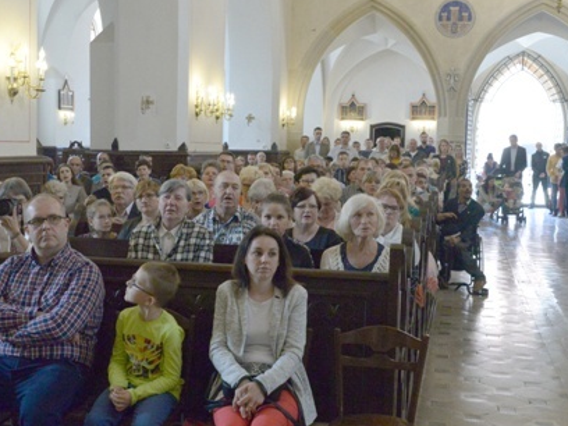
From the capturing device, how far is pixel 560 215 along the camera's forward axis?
19.5 metres

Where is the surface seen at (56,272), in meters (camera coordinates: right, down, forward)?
(-1.09, 0.28, 3.74)

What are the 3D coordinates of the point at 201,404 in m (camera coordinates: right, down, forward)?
(-0.42, 0.97, 3.96)

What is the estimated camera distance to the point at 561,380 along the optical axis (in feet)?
19.3

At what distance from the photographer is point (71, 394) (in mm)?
3532

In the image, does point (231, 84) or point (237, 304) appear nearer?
point (237, 304)

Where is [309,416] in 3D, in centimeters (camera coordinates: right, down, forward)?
(12, 92, 354)

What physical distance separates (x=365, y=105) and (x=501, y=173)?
7.84 m

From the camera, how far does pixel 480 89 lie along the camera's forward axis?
1070 inches

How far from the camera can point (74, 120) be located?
67.7 feet

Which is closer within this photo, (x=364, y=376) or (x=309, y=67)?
(x=364, y=376)

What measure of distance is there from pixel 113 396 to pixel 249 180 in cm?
433

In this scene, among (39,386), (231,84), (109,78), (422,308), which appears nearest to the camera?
(39,386)

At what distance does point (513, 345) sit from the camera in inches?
271

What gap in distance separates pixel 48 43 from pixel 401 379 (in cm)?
1652

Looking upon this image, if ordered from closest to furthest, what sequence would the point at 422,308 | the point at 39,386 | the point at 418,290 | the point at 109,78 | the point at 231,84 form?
1. the point at 39,386
2. the point at 418,290
3. the point at 422,308
4. the point at 109,78
5. the point at 231,84

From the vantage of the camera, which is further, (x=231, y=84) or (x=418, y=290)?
(x=231, y=84)

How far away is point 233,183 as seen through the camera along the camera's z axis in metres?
5.34

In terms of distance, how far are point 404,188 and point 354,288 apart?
3028 millimetres

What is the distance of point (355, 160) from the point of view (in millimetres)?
10428

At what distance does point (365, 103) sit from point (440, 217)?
18.5 metres

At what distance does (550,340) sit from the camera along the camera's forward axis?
708 centimetres

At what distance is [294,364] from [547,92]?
84.1 ft
